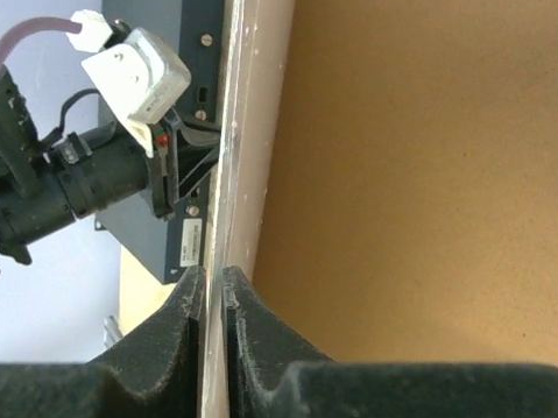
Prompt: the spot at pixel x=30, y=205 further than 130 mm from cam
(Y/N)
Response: Y

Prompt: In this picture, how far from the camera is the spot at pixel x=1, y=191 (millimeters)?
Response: About 313 mm from the camera.

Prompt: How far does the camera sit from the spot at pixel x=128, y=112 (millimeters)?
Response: The spot at pixel x=128, y=112 sits about 293 mm away.

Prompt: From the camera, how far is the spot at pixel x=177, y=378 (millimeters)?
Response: It's about 67 mm away.

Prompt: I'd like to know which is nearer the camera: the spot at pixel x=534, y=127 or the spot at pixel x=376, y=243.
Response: Looks like the spot at pixel x=534, y=127.

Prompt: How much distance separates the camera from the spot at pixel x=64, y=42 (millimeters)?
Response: Around 692 mm.

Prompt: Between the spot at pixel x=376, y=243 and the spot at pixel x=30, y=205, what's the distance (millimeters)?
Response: Somewhere around 227 mm.

